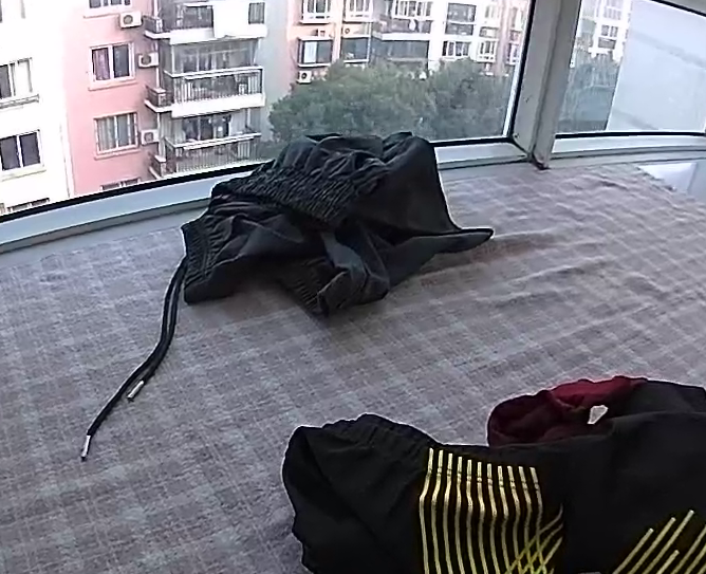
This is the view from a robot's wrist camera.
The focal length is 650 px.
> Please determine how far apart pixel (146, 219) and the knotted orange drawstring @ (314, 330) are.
No knotted orange drawstring visible
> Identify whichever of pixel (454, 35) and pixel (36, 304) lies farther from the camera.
Pixel (454, 35)
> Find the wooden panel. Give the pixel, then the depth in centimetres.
Not found
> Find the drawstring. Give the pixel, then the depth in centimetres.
(167, 329), 54 cm
